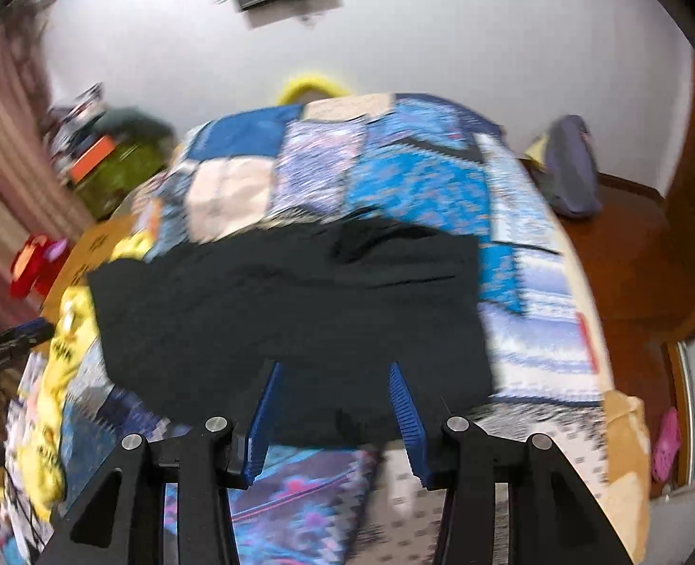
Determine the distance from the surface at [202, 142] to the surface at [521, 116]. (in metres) A string stretched from the surface at [202, 142] to the surface at [521, 116] would measure 1.293 m.
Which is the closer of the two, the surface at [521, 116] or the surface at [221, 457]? Comparing how far the surface at [521, 116] and the surface at [221, 457] are from the camera, the nearer is the surface at [221, 457].
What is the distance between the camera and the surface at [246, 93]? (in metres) From the viewpoint of this photo, the surface at [246, 93] is 1.140 m away.
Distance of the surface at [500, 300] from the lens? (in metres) The distance between the lens and the surface at [500, 300] is 0.309 m.
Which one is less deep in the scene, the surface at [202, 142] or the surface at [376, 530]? In this photo, of the surface at [202, 142] and the surface at [376, 530], the one closer to the camera is the surface at [376, 530].
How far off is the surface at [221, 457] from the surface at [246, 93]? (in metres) Between the surface at [246, 93] and the surface at [221, 457], the distance is 1.515 m.
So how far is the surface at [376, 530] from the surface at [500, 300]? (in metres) The surface at [500, 300] lies at a distance from the surface at [376, 530] of about 0.271 m.
